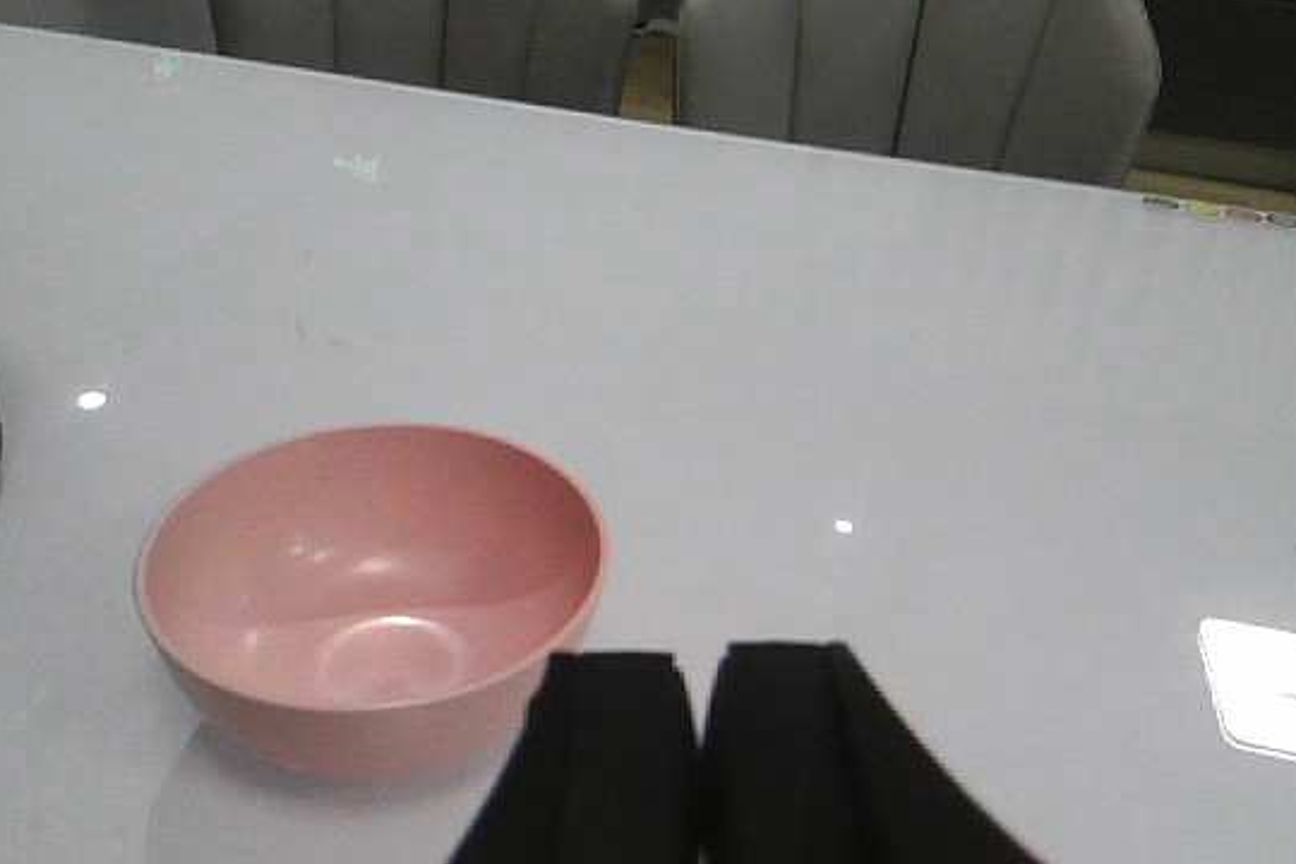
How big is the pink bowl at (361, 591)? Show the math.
Real size ≈ 13.0 cm
Opposite edges: (138, 600), (596, 600)
Size in the image = 596 − 138 = 458 px
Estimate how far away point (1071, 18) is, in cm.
112.2
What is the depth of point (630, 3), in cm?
117.9
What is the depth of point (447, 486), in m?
0.408
